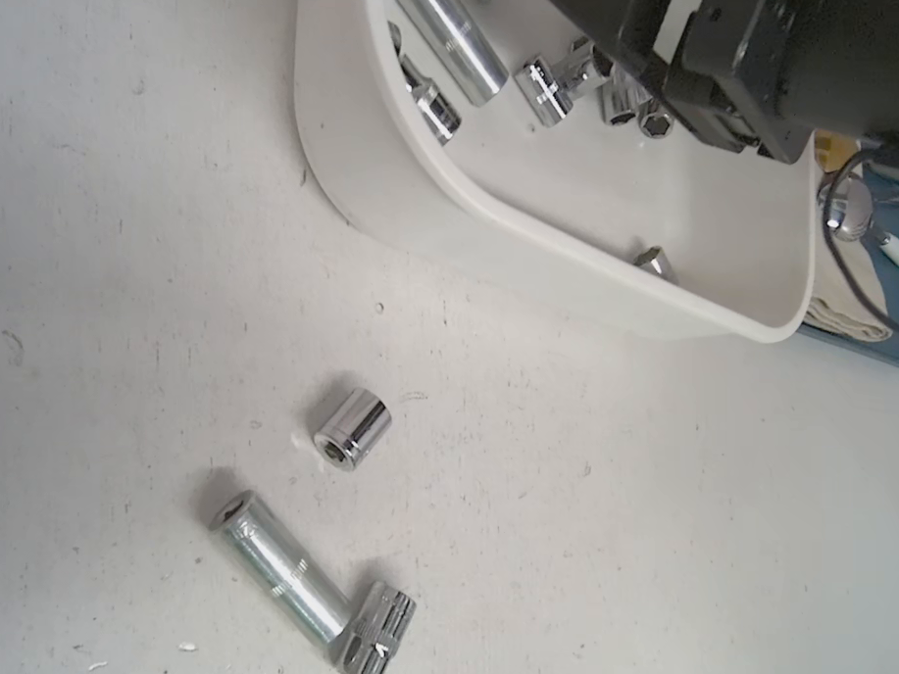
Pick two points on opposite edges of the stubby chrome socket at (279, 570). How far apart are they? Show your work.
Physical size ≈ 7.2 cm
Opposite edges: (212, 526), (396, 649)
Size in the image = sqrt((396 - 212)^2 + (649 - 526)^2) = 221 px
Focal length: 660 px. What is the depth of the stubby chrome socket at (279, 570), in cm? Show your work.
Distance from the camera = focal length * physical size / size in the image = 660 * 7.2 / 221 = 21.5 cm
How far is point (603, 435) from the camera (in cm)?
31.6
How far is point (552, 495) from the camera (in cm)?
29.1
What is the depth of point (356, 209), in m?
0.21
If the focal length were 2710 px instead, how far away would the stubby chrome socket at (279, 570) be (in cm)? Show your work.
Distance from the camera = focal length * physical size / size in the image = 2710 * 7.2 / 221 = 88.3 cm
